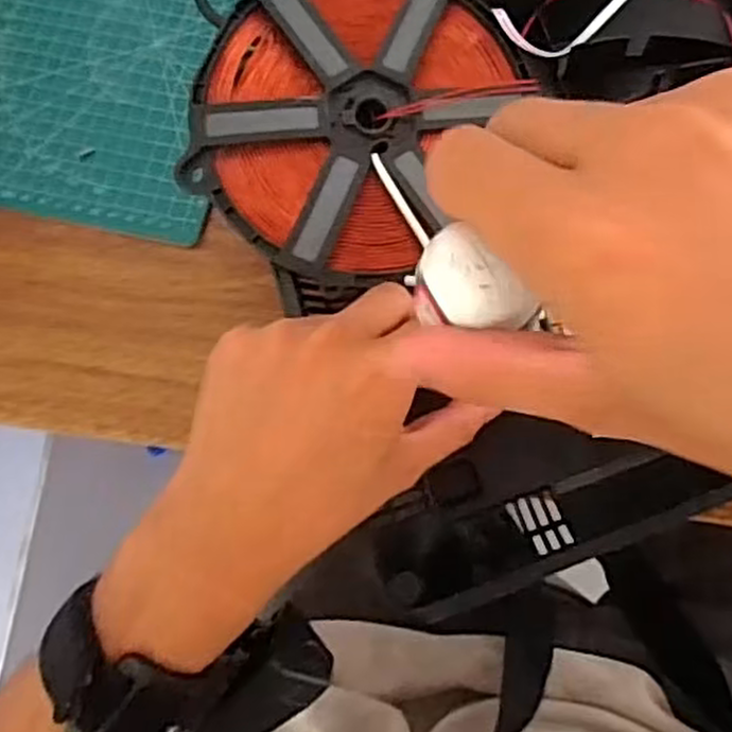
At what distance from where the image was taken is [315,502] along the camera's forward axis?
0.289m

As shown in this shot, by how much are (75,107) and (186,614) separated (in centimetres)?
29.4

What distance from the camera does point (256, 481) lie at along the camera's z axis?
289 millimetres

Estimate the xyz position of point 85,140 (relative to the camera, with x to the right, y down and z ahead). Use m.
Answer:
(-0.153, -0.129, 0.439)

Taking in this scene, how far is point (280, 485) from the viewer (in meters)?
0.289

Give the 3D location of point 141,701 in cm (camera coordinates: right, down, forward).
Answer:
(-7.1, 10.7, 29.3)

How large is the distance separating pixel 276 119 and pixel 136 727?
0.793 ft

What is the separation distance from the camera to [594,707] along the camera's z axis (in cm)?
46.0

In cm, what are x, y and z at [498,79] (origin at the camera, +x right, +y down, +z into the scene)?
(6.6, -14.3, 36.3)

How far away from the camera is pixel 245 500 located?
0.288m

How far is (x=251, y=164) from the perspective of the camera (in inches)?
14.00

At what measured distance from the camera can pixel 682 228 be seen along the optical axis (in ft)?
0.414

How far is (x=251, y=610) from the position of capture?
29.4 cm

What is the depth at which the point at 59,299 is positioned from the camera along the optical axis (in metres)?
0.433
